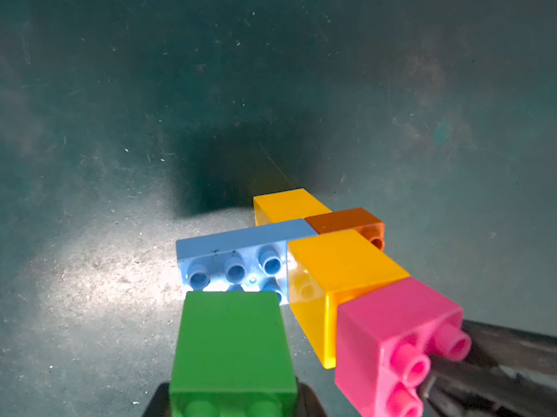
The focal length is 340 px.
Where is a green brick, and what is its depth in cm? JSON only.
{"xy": [233, 389], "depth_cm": 8.2}
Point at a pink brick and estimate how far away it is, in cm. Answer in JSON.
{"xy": [399, 325], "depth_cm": 9.8}
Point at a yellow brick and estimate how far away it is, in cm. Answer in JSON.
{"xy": [340, 267], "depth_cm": 12.2}
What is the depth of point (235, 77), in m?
0.170
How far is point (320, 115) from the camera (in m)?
0.185
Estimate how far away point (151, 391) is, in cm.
22.5
